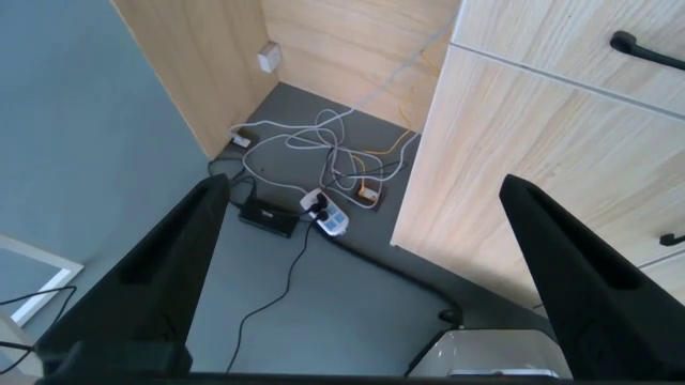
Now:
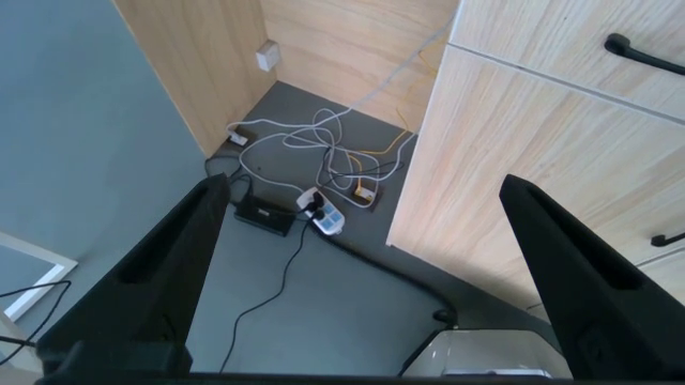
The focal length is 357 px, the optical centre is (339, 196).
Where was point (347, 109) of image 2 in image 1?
[350, 110]
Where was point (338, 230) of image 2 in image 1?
[342, 231]
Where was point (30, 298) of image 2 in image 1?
[36, 304]
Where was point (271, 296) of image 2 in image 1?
[275, 298]
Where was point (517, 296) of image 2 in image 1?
[523, 296]
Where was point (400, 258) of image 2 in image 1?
[405, 258]
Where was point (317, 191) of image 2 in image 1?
[320, 193]
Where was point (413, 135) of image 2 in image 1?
[416, 134]
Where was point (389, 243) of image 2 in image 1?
[393, 243]
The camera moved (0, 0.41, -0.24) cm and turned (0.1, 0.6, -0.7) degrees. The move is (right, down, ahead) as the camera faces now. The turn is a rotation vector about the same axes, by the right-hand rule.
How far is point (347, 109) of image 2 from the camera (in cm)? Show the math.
Same point in image 1: (350, 110)
Lens distortion: small
Corrected for the turn = (350, 110) rotated by (-0.1, -0.6, 0.7) degrees = (347, 111)
Disparity in y = 111 - 109 = 2 px, too small to triangulate
Depth ~ 129.5 cm
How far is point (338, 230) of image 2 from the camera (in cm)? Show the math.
Same point in image 1: (342, 231)
Lens distortion: small
Corrected for the turn = (342, 231) rotated by (-0.1, -0.6, 0.7) degrees = (338, 232)
Disparity in y = 232 - 230 = 2 px, too small to triangulate
Depth ~ 109.5 cm
